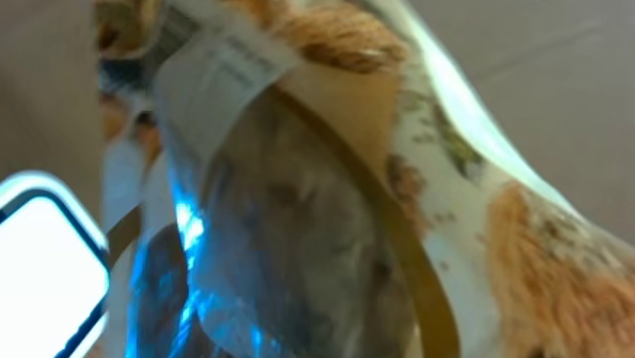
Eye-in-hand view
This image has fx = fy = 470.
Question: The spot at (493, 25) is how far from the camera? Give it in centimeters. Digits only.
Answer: 27.5

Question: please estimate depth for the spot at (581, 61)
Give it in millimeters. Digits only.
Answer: 291

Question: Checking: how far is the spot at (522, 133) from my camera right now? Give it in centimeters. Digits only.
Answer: 31.3

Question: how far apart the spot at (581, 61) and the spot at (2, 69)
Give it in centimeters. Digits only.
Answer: 34.1

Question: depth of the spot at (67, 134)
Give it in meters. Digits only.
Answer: 0.285

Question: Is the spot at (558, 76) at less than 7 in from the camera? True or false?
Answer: False.

